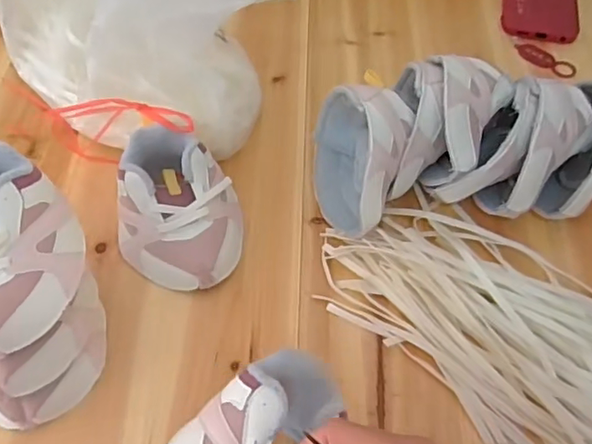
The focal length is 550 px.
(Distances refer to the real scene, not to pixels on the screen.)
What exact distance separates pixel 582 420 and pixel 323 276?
0.670 ft

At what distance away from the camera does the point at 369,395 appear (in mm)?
405

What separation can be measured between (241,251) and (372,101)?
0.531 feet

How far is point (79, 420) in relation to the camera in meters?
0.39

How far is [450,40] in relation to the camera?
63.2cm

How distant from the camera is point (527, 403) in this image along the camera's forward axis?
1.305ft

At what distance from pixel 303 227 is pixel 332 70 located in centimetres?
20.1

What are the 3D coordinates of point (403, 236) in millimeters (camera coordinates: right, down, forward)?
(87, 12, 460)

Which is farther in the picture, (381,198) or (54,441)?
(381,198)

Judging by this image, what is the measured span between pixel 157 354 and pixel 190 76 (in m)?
0.23

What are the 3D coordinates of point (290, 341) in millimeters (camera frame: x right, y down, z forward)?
(-4, 91, 425)

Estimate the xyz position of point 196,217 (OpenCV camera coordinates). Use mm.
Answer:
(-79, -4, 437)

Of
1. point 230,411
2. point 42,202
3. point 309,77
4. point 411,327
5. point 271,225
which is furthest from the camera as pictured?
point 309,77

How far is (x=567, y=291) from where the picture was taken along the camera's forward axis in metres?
0.45

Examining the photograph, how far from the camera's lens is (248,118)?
512 millimetres

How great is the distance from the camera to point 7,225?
0.34 metres

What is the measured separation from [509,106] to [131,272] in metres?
0.34

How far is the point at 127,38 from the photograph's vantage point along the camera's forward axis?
0.45m

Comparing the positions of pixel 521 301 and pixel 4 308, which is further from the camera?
pixel 521 301

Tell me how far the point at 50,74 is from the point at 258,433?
0.41 m

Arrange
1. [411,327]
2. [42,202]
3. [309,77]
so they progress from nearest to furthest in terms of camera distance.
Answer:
[42,202], [411,327], [309,77]

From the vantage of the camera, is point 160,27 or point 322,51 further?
point 322,51

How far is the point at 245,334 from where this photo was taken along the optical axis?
426 mm
